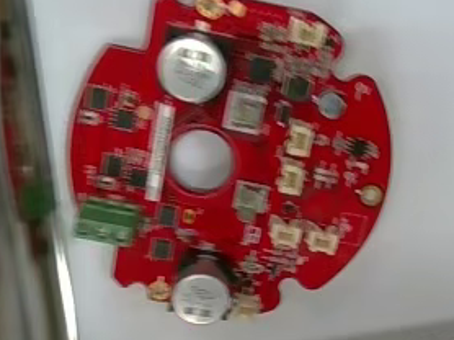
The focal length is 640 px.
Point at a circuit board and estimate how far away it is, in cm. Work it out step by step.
Position in the image: (229, 159)
Endpoints: (193, 322), (261, 3)
Span in the image = √((261 − 193)² + (322 − 3)²) = 326 px
Physical span ≈ 8.8 cm
Depth = focal length × physical span ÷ span in the image = 640 × 8.8 ÷ 326 = 17.3 cm
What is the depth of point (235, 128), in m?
0.177
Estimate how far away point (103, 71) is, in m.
0.172
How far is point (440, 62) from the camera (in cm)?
19.2
